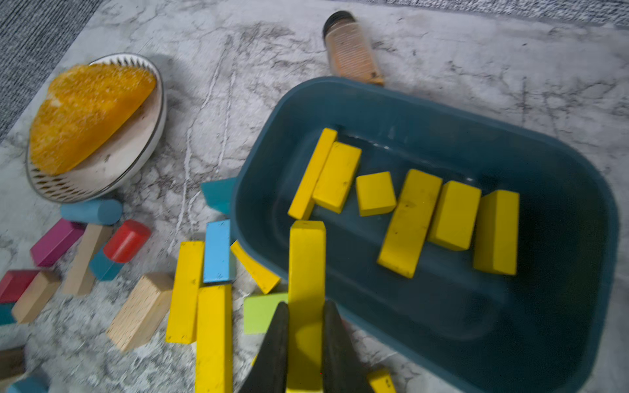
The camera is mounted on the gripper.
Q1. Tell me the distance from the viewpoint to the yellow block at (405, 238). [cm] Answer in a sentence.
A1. The z-distance from the camera to the yellow block at (405, 238) is 19.5cm.

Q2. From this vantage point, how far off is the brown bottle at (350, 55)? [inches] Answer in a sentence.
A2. The distance from the camera to the brown bottle at (350, 55) is 9.2in.

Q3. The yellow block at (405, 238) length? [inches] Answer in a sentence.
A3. The estimated length of the yellow block at (405, 238) is 3.5in.

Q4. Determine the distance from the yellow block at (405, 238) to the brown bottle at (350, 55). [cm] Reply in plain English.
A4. Straight-line distance, the yellow block at (405, 238) to the brown bottle at (350, 55): 18.2cm.

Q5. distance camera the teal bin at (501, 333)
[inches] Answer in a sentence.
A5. From the lens, the teal bin at (501, 333) is about 6.5in away.

